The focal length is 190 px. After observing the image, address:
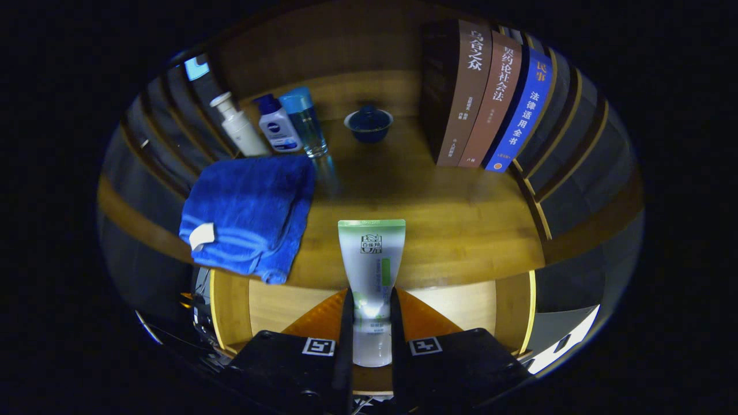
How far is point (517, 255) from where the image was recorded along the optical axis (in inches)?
7.39

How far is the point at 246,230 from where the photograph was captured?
16.3cm

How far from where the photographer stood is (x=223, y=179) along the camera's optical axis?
190 millimetres

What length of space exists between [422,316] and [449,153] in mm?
231

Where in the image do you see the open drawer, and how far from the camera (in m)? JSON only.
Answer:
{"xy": [461, 305], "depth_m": 0.259}

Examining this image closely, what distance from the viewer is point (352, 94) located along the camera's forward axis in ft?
0.91

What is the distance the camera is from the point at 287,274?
0.19 meters

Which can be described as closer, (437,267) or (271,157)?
(437,267)

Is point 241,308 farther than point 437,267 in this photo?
Yes

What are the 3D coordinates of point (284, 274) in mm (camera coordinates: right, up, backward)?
(-97, -74, -180)

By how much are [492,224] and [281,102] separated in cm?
32.2

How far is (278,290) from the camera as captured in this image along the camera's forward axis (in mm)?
282

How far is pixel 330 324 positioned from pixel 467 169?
0.28m

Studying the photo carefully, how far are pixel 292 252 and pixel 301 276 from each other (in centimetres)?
3.4

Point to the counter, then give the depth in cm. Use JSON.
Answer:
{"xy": [450, 225], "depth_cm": 21.8}

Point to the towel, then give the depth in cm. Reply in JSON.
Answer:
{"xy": [248, 217], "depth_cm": 17.0}

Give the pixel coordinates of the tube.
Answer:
(372,271)

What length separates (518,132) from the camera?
16.3cm

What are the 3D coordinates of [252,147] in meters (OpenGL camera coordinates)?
(-0.202, 0.129, -0.250)

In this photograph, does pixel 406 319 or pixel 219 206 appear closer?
pixel 406 319

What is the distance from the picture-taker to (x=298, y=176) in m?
0.21
